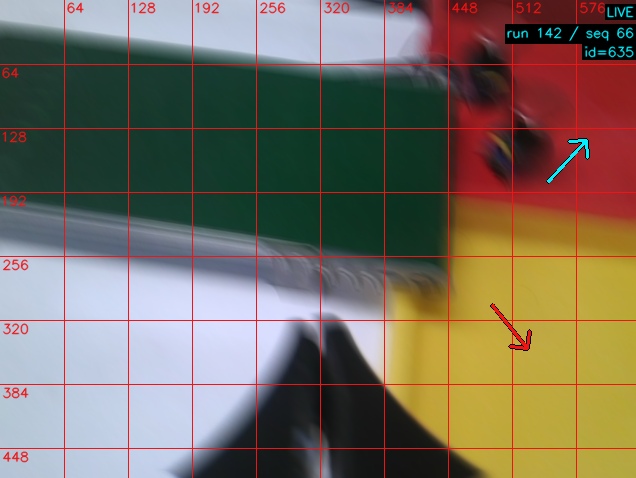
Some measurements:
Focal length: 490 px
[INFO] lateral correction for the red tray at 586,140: Right.
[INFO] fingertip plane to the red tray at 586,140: 33.5 cm.
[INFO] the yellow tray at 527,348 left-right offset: Right: 14.2 cm.
